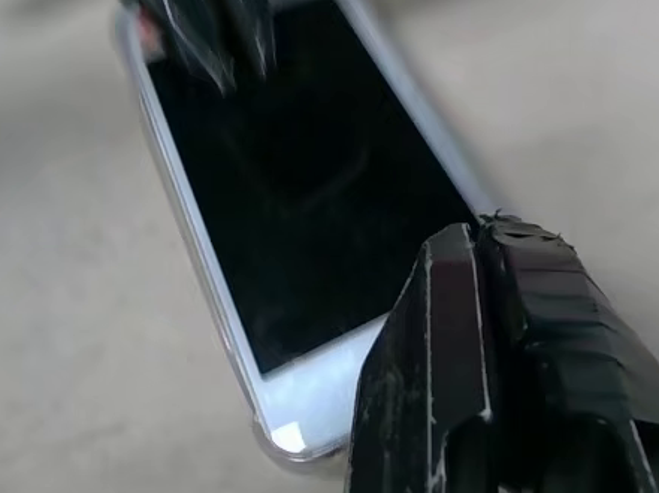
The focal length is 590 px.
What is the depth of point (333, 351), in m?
0.111
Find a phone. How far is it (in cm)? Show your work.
Pixel: (311, 180)
Opposite edges: (187, 241), (455, 140)
Size in the image = √((455 - 187)² + (241 - 140)²) = 286 px
Actual size ≈ 6.1 cm
Depth = focal length × actual size / size in the image = 590 × 6.1 / 286 = 12.6 cm
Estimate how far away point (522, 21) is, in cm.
14.6
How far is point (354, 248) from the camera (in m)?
0.120
